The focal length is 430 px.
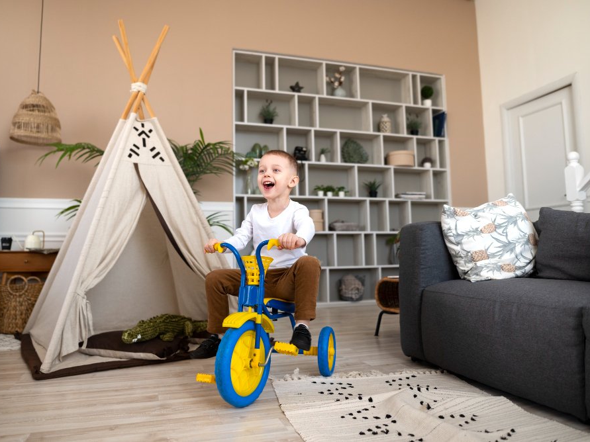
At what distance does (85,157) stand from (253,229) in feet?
7.56

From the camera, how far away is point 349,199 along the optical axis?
14.3ft

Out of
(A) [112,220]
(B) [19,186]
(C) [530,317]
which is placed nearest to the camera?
(C) [530,317]

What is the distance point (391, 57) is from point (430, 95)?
1.96 ft

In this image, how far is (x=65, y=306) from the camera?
1.91m

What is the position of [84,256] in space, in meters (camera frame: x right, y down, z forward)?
(-0.99, 0.17, 2.02)

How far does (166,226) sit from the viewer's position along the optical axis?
2.29m

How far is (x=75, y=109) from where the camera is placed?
11.6ft

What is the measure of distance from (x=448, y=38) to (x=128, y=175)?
410 centimetres

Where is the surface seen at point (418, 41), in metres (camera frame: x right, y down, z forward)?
(1.35, -1.97, 4.74)

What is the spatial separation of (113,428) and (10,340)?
5.75 ft

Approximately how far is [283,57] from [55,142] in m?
2.18

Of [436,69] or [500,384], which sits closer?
[500,384]

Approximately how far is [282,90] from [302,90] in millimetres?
282

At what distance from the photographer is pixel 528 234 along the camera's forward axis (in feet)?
6.17

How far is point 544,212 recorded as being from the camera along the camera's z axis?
6.15 ft

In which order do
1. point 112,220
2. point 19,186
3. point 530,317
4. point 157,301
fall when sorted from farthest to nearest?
point 19,186, point 157,301, point 112,220, point 530,317

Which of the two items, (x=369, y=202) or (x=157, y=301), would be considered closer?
(x=157, y=301)

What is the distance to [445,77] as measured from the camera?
189 inches

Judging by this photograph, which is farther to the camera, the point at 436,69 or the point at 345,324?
the point at 436,69

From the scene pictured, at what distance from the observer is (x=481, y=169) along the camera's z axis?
486 centimetres

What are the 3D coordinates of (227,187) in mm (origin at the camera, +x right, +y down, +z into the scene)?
(-609, -302, 3893)

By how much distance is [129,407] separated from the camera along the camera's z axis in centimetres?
142
